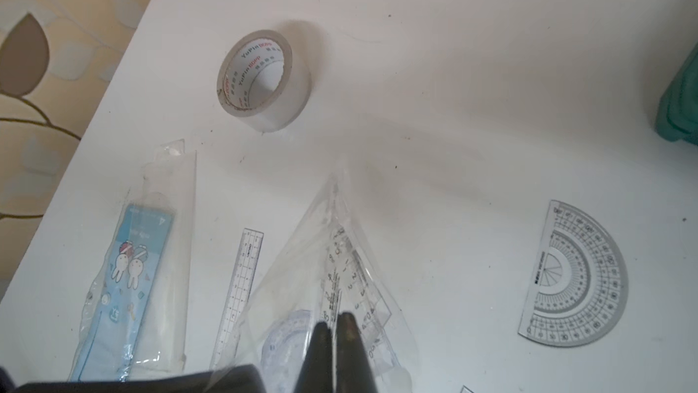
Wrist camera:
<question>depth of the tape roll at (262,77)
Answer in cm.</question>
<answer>41.2 cm.</answer>
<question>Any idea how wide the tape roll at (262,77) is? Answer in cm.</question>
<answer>10.5 cm.</answer>
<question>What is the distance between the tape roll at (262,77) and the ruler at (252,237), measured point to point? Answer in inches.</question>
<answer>7.1 in.</answer>
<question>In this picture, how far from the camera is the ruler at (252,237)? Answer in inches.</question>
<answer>14.0 in.</answer>
